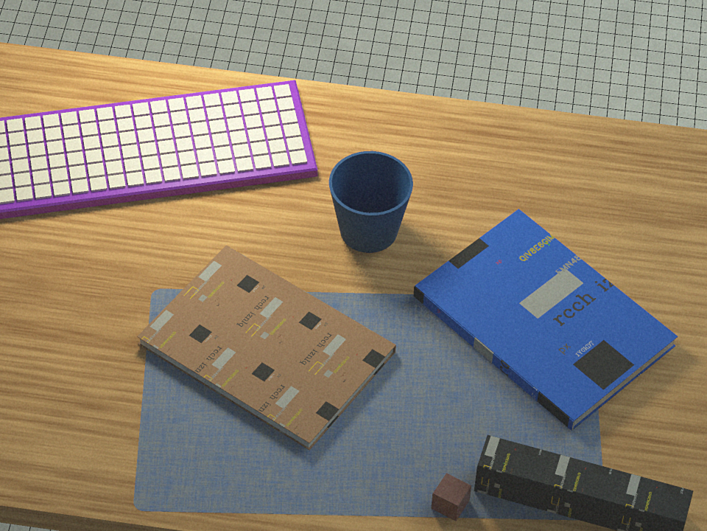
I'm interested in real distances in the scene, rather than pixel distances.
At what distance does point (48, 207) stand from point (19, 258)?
2.56 inches

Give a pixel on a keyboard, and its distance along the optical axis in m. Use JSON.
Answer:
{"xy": [153, 148], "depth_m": 2.263}

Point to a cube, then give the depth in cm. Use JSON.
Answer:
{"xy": [451, 496], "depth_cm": 199.7}

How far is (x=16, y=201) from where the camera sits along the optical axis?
2218 mm

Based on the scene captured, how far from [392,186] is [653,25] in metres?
1.19

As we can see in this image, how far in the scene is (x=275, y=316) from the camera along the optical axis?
7.012 ft

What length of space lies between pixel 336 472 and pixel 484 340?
0.668 ft

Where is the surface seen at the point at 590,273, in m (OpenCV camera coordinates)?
(0.237, 0.008, 2.175)

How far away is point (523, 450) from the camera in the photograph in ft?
6.59

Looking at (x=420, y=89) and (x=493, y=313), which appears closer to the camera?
(x=493, y=313)

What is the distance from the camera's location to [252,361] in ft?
6.90

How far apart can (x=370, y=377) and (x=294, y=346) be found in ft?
0.26

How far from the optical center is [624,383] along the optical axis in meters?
2.11

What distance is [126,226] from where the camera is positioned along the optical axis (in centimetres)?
222.0

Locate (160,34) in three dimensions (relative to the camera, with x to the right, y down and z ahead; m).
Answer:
(-0.288, -0.346, 3.250)

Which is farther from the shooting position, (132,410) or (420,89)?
(420,89)

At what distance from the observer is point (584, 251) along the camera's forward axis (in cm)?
221.4

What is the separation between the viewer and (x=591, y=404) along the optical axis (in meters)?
2.08
